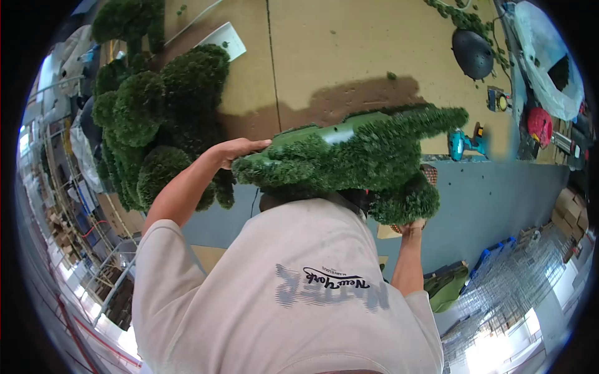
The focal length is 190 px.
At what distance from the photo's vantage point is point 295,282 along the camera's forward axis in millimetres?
224

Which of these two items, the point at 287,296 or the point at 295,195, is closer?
the point at 287,296

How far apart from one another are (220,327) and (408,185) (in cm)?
48.1

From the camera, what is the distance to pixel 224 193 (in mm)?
668

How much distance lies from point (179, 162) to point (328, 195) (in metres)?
0.404

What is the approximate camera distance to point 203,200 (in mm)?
442

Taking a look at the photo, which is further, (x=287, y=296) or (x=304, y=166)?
(x=304, y=166)

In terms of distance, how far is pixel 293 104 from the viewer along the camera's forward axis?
556 millimetres

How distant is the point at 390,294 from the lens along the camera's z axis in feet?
0.833

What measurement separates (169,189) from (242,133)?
0.355 m

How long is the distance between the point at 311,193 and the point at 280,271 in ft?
0.748

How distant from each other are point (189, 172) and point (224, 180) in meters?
0.322

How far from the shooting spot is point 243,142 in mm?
428

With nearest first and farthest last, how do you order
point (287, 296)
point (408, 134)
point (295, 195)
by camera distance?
point (287, 296), point (408, 134), point (295, 195)

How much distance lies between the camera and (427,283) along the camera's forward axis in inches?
71.04

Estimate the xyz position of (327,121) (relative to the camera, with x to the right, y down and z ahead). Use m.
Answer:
(0.060, -0.210, 0.578)

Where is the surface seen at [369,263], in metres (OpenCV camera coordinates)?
(0.120, 0.150, 0.344)

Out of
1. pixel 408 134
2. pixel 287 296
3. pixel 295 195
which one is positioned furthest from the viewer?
pixel 295 195

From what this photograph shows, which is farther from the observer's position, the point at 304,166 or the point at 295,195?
the point at 295,195

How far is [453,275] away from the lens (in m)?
1.711

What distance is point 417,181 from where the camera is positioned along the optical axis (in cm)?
43.1

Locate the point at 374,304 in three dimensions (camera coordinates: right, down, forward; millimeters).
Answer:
(90, 160, 216)

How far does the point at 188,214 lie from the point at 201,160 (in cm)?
11.9
